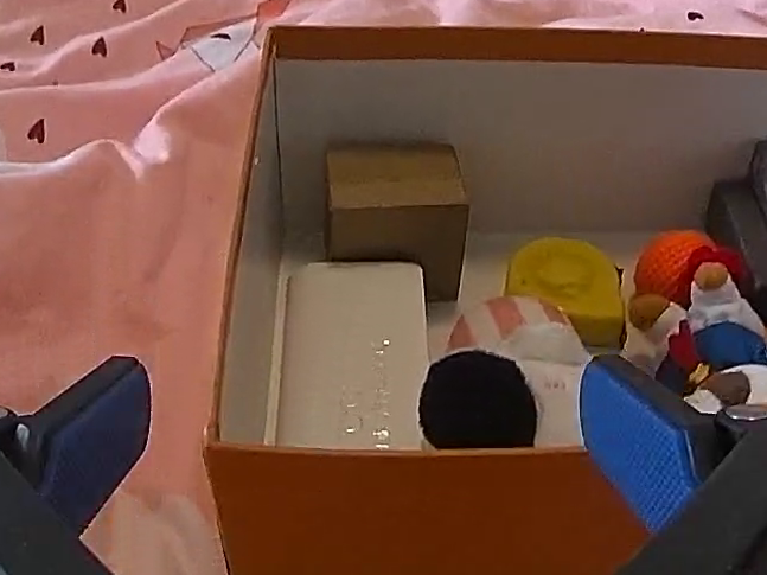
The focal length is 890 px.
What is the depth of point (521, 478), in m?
0.21
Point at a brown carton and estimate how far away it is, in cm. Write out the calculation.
Position in the image: (396, 198)
Edge pixels: (325, 223), (468, 223)
Apparent size = 468 - 325 = 143 px
True size ~ 6.0 cm
Depth = focal length * true size / apparent size = 890 * 6.0 / 143 = 37.3 cm
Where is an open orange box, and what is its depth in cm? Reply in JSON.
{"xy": [422, 506], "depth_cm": 21.3}
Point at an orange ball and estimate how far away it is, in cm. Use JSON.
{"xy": [676, 259], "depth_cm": 36.5}
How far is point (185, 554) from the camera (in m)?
0.29
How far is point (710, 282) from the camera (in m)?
0.33
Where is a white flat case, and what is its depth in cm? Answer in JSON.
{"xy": [349, 364], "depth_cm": 33.7}
